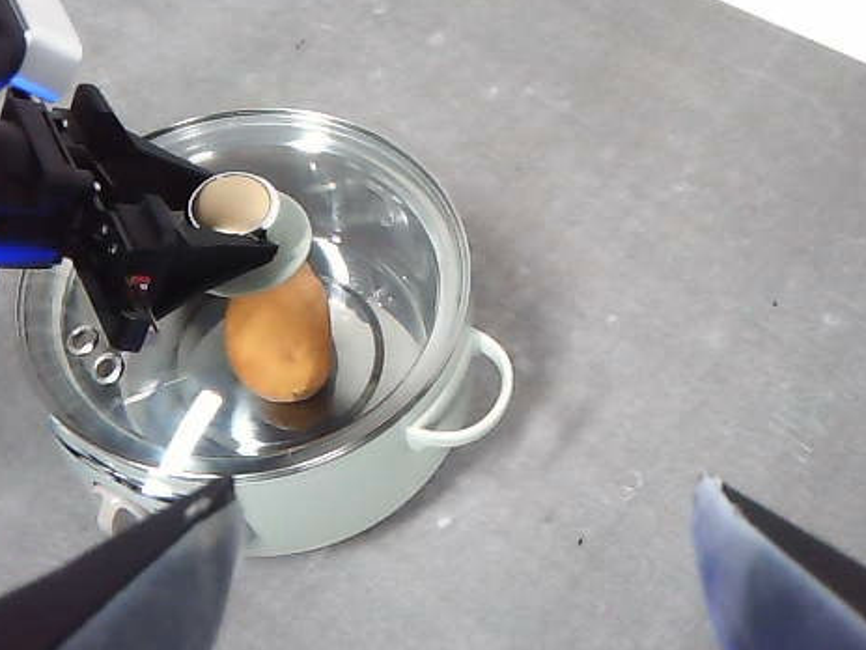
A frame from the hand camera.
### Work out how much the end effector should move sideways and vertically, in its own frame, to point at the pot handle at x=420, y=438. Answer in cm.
You'd move 2.5 cm left and 13.4 cm down.

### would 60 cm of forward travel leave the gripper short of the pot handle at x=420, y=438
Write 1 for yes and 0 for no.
0

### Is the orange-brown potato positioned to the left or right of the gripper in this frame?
Left, as far as I can tell.

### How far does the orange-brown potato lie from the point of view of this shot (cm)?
Approximately 47.5 cm.

